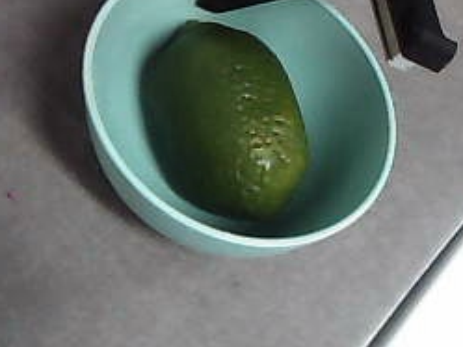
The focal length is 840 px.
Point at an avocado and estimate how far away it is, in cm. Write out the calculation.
Location: (227, 117)
Edge pixels: (199, 23), (248, 220)
Apparent size = sqrt((248 - 199)^2 + (220 - 23)^2) = 203 px
Real size: about 8.0 cm
Distance = focal length * real size / apparent size = 840 * 8.0 / 203 = 33.1 cm
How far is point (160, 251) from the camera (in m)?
0.344
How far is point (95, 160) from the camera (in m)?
0.342
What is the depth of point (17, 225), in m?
0.323
